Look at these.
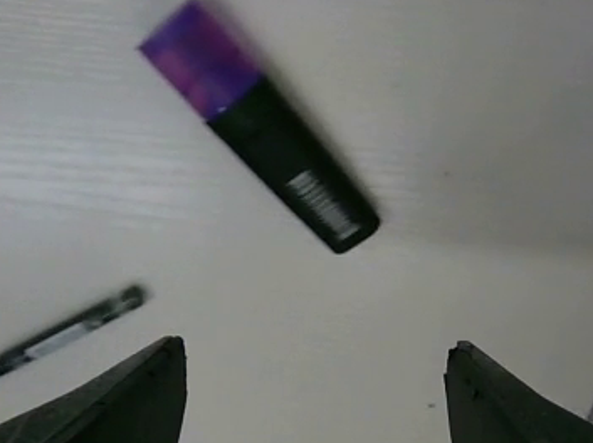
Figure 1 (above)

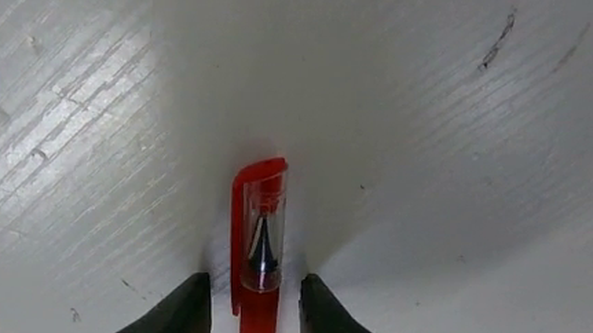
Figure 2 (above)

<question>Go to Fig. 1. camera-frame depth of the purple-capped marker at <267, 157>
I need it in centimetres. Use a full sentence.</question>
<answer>The distance between the lens and the purple-capped marker at <267, 157> is 22.9 cm.</answer>
